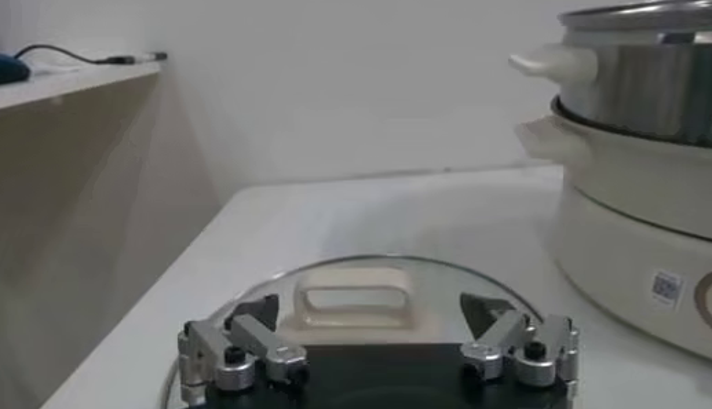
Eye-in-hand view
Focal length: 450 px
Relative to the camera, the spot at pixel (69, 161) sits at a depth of 74.0 cm.
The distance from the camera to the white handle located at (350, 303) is 33.7 cm.
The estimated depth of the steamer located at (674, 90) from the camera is 25.4 cm.
